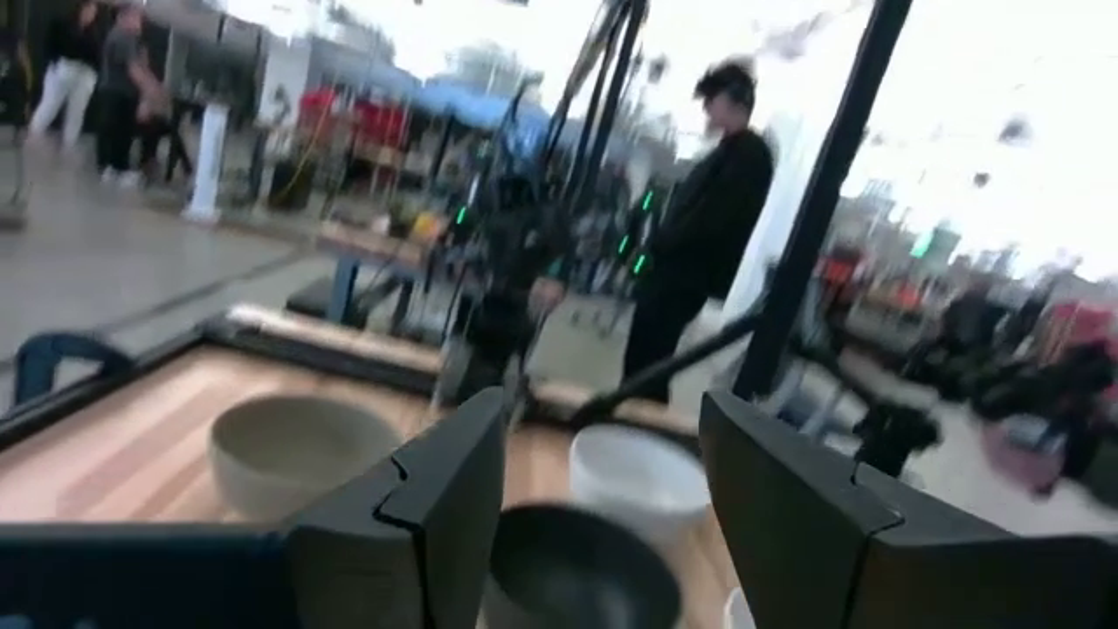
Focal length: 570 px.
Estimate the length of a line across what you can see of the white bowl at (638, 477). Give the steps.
Real size ≈ 15.0 cm
Opposite edges: (571, 445), (704, 515)
Size in pixels = √((704 − 571)² + (515 − 445)²) = 150 px
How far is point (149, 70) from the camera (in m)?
4.290
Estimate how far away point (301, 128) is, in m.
4.525
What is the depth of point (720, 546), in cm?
61.2
